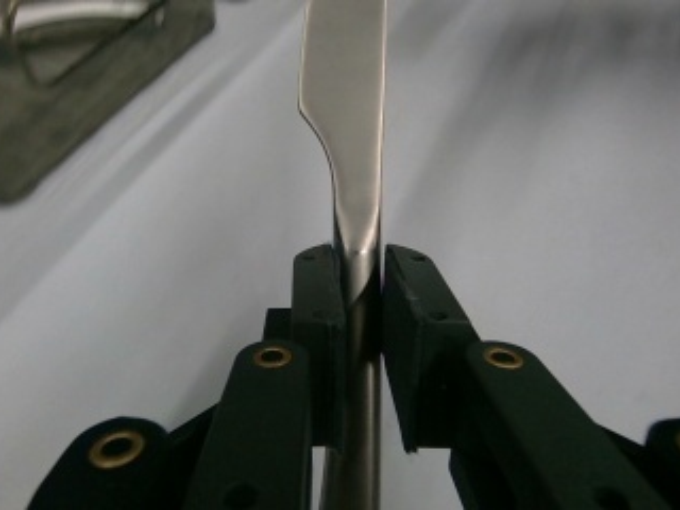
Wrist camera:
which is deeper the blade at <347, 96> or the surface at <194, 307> surface at <194, 307>
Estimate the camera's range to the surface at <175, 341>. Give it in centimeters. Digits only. 15.0
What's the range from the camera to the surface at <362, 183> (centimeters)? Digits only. 10.4
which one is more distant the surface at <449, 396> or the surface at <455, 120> surface at <455, 120>
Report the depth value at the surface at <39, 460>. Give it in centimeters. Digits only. 12.7
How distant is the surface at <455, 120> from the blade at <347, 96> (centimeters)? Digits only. 12.8
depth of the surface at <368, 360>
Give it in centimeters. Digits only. 8.9
